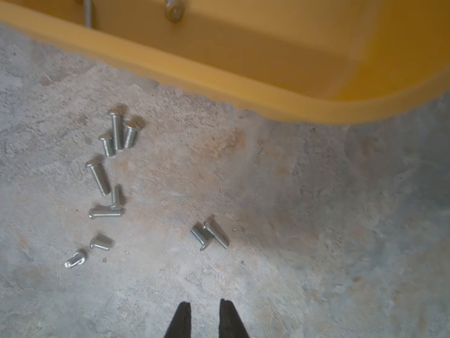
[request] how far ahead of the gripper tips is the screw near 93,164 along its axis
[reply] 69 mm.
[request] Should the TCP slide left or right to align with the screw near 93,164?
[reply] Left.
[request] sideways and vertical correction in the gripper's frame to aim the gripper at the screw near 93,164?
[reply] Left 77 mm, up 42 mm.
